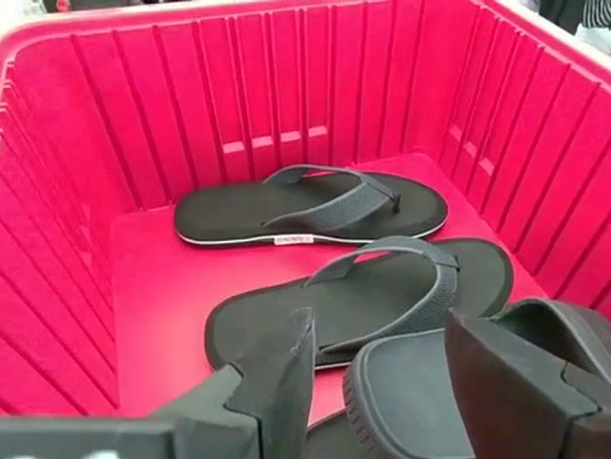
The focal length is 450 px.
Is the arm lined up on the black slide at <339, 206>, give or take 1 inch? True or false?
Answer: false
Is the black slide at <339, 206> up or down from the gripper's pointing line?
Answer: down
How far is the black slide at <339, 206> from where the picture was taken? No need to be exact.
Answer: 17 inches
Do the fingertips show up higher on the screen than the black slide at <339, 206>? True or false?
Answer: false
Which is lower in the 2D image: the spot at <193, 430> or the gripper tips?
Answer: the spot at <193, 430>
